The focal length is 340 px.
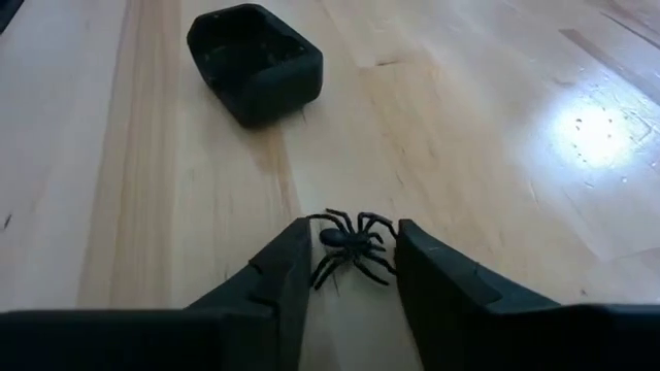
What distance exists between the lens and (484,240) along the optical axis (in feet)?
0.330

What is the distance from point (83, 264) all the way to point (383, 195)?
0.286 ft

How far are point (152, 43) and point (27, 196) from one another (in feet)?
0.279

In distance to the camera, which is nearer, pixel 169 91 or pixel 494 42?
pixel 169 91

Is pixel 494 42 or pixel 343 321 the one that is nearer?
pixel 343 321

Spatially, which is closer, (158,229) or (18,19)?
(158,229)

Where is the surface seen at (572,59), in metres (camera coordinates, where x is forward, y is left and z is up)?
(0.164, -0.120, 0.062)

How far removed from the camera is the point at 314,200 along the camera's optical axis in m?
0.105

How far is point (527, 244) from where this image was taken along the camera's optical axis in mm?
101

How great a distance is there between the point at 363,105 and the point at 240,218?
6.6 cm

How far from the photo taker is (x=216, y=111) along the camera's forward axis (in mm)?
126

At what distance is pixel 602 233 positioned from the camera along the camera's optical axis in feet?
0.342

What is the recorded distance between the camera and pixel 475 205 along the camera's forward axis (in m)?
0.107

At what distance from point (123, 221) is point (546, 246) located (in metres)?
0.126

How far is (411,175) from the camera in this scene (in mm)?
113

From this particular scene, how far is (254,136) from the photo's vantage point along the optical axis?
11.9cm

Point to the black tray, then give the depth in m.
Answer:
(256, 62), 0.123 m

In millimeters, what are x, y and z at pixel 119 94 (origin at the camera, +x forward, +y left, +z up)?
(130, 82, 36)
